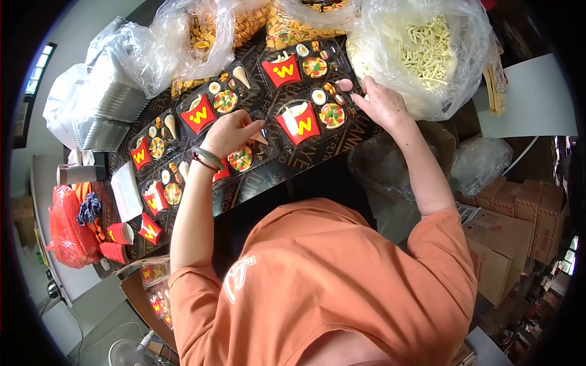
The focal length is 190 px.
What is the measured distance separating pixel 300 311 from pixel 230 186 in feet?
1.029

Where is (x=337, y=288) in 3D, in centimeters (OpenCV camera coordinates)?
(4.5, 11.4, 18.6)

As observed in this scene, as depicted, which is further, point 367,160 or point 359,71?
point 367,160

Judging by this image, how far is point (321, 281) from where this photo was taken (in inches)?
7.89

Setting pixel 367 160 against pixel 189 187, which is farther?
pixel 367 160

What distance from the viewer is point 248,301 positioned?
187 mm

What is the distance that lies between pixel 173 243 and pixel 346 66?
1.686ft

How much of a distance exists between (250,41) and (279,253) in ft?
1.638

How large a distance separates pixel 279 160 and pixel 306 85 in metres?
0.183

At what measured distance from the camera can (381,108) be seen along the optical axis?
28.4 centimetres

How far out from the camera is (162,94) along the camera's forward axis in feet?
1.258

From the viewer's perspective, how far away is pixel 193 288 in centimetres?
21.9

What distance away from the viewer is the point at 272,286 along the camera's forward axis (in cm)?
21.0

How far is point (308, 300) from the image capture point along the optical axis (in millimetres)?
184

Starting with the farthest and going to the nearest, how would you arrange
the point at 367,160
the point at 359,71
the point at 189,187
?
the point at 367,160
the point at 359,71
the point at 189,187

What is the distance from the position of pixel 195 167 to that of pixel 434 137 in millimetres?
946

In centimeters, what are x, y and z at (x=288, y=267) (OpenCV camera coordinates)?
(-1.2, 10.4, 22.7)

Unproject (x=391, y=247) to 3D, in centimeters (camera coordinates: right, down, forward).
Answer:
(14.2, 9.2, 24.9)

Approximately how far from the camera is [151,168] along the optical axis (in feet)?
1.316

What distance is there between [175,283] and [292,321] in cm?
21.2

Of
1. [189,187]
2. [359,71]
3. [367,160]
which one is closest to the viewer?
[189,187]

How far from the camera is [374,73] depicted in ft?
1.046
